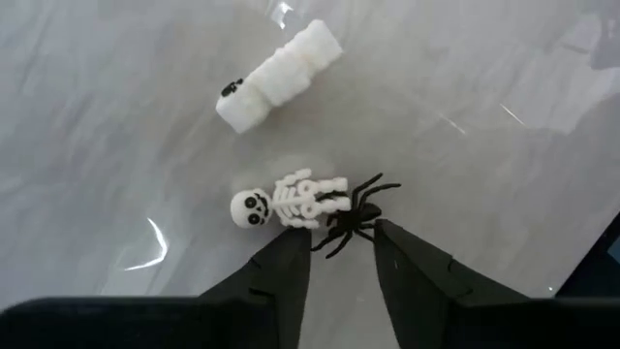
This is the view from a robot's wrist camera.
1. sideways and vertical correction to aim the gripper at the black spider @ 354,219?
right by 0.3 centimetres and up by 1.1 centimetres
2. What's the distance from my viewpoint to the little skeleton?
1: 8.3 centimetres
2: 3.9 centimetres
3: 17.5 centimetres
1: 8.3 centimetres
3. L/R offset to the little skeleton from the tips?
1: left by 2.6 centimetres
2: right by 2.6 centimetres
1: left by 2.6 centimetres
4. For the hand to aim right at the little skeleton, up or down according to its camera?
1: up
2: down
1: up
